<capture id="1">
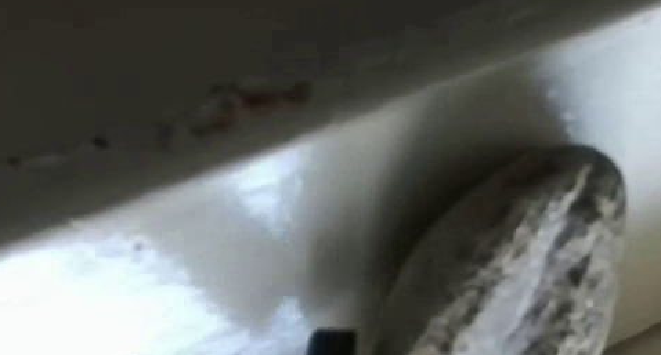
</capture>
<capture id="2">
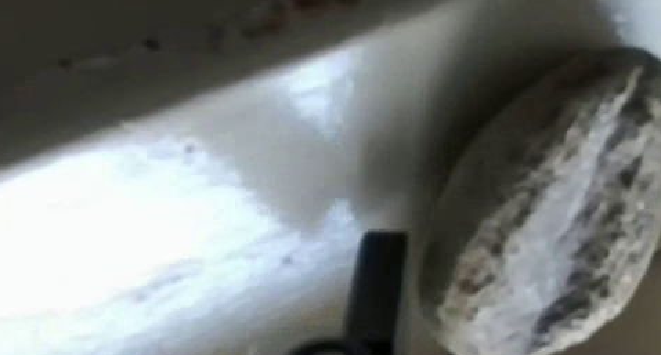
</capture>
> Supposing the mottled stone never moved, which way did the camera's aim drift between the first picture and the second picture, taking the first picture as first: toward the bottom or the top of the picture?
The bottom.
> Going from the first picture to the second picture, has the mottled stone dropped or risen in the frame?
Risen.
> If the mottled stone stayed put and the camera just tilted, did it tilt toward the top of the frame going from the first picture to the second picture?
No.
